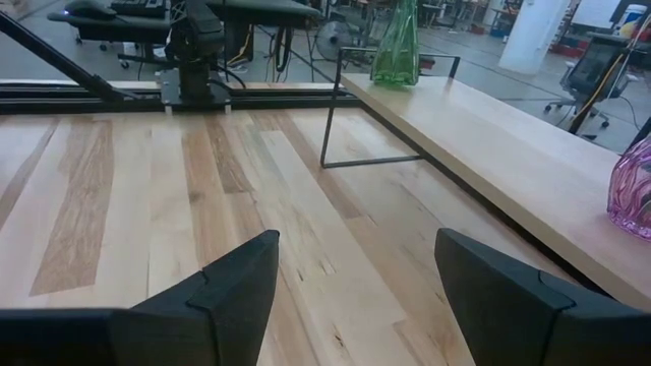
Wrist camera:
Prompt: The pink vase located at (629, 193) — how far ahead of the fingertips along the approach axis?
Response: About 10 cm.

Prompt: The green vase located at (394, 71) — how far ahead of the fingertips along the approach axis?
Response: About 34 cm.

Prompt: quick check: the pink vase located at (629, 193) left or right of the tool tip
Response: Right.

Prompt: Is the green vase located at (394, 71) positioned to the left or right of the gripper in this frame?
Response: Right.

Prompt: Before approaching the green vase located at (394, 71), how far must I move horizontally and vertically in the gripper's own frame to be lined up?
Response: Right: 7 cm / up: 4 cm.

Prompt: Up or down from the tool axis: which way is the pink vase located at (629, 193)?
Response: Down.

